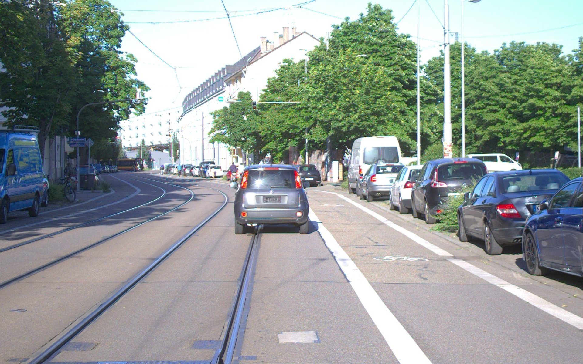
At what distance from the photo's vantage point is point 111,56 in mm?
73521

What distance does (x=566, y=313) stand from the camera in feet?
37.0

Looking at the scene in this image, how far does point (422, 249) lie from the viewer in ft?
64.7

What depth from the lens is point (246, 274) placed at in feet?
48.6

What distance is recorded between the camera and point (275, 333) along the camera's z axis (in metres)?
9.68

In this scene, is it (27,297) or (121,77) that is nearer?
(27,297)

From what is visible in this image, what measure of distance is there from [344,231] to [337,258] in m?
6.77

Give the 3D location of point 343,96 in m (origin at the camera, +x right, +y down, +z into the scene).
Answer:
(2.86, -4.36, 55.29)

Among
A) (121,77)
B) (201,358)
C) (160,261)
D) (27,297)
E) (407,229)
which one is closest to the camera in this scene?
(201,358)

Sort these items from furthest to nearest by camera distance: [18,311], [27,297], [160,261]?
1. [160,261]
2. [27,297]
3. [18,311]

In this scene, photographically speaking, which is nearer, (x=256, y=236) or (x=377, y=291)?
(x=377, y=291)

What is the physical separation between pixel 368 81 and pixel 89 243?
34912 mm

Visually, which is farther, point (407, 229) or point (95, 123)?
point (95, 123)

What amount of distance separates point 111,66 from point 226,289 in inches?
2452

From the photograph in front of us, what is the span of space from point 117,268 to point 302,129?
60.8 metres

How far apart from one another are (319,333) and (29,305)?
12.2 ft

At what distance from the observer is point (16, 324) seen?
10155mm

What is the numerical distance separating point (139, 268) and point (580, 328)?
7.48m

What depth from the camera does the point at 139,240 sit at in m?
21.2

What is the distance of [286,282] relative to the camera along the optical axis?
13.7 meters

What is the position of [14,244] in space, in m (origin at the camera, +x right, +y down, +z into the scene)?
(-5.53, 1.32, 20.94)

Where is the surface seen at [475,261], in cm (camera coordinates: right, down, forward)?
(316, 140, 1771)

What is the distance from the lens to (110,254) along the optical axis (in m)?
18.0
